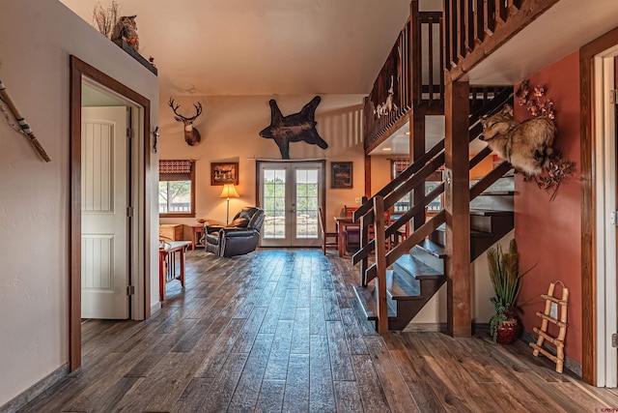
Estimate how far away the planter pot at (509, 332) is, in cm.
268.8
